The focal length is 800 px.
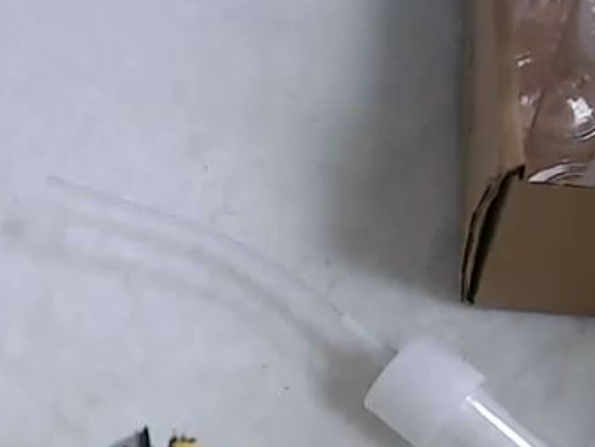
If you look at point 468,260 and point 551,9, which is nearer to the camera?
point 468,260

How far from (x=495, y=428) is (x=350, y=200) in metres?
0.076

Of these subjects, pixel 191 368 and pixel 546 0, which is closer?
pixel 191 368

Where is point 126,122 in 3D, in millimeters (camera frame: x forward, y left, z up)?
(243, 52, 31)

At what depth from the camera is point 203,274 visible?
0.210 m

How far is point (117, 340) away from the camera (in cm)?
19.9

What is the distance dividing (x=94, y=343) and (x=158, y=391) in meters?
0.022

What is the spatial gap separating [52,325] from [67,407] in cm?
2.4

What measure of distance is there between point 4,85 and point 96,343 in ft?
0.336

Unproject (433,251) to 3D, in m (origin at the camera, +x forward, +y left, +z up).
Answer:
(0.214, -0.035, -0.008)

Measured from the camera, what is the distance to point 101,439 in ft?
0.602

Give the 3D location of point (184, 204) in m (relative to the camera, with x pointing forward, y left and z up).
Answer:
(0.224, 0.032, 0.006)

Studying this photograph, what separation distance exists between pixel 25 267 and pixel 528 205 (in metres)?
0.129

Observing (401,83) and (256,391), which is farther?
(401,83)

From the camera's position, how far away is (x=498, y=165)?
168 millimetres

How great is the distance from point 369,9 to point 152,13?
0.071m

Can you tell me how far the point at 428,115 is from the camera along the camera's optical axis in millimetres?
241

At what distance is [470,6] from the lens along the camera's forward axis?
9.32 inches

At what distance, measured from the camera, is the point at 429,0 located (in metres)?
0.269

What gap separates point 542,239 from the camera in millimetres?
179

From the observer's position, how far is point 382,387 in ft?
0.588
